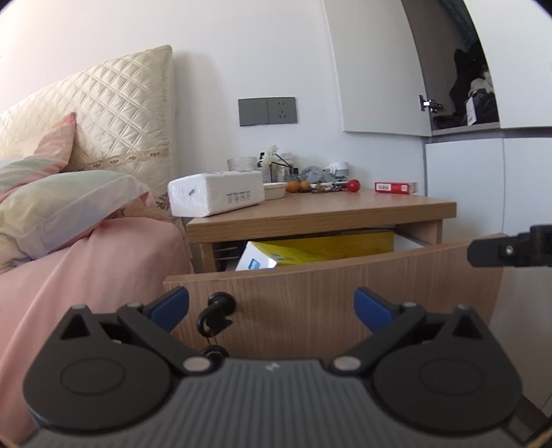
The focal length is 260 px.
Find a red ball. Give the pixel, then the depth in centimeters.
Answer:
[353, 185], 54.3 centimeters

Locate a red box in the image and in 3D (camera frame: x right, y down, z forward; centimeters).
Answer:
(393,187), at (24.3, -8.5, 47.7)

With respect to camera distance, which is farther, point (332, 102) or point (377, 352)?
point (332, 102)

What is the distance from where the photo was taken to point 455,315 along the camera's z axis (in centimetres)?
7.4

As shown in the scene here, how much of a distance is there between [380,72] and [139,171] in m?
0.786

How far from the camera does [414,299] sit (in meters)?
0.218

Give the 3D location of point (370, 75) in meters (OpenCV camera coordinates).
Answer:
(0.309, -0.499, 0.677)

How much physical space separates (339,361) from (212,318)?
0.136 metres

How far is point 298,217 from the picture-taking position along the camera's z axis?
0.304 metres

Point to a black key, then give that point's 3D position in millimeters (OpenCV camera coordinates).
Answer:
(216, 315), at (-44, 65, 181)

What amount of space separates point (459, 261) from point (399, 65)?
0.791 m

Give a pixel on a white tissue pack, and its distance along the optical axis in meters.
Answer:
[216, 196], 0.337 meters

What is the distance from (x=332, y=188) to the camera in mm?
588

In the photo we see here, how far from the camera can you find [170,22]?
581mm

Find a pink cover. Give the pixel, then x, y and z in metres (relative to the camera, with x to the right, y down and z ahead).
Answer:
(69, 276), at (-0.219, 0.050, 0.204)

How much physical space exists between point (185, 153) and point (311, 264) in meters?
0.616

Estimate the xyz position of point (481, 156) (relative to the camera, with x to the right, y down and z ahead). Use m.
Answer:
(0.568, -0.200, 0.507)

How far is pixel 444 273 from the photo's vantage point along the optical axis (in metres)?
0.216

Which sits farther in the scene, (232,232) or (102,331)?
(232,232)

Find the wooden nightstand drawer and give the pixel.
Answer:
(345,293)

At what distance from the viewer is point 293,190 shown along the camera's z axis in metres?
0.623

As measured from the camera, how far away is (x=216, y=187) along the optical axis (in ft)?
1.105

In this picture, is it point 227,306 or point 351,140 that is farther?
point 351,140
